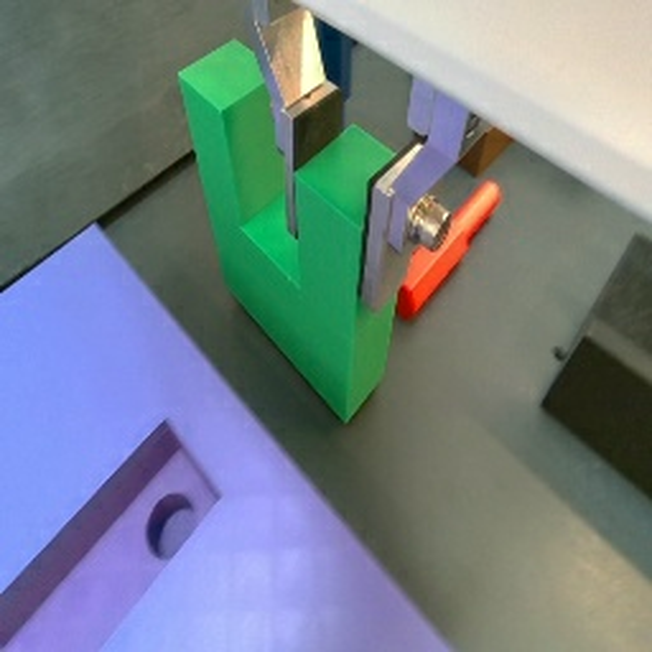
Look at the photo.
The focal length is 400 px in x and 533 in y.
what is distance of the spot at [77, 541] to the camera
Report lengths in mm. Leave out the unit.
142

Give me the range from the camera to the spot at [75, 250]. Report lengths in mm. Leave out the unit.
193

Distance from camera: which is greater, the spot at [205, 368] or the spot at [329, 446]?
spot at [329, 446]

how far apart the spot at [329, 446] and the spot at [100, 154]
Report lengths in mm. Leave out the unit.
220

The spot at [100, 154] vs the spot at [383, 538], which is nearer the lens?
spot at [383, 538]

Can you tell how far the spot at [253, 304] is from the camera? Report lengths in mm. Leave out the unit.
223

